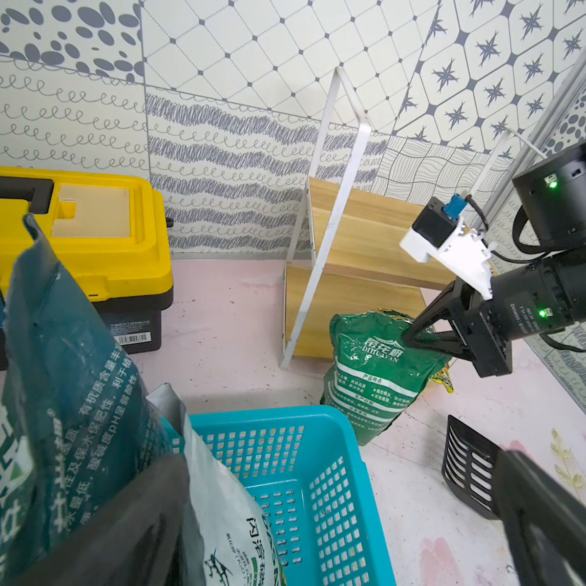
**Question:** On which side, left or right, of the fingers is the blue basket @ column 289, row 450? Answer in a sentence.
**Answer:** To center on the blue basket @ column 289, row 450, the arm must translate left.

**Question:** fingertips to the green bag @ column 377, row 377, forward component along the approach axis only? Round it. Answer in a sentence.
**Answer:** Projected onto the approach axis, the distance from the fingertips to the green bag @ column 377, row 377 comes to 22 cm.

**Question:** Check: the green bag @ column 377, row 377 lies to the left of the end effector? Yes or no?
**Answer:** No

**Question:** Forward distance along the tool axis, fingertips to the blue basket @ column 289, row 450? Round it. Answer in a sentence.
**Answer:** Along the gripper's pointing direction, the blue basket @ column 289, row 450 lies ahead of the fingertips by 20 cm.

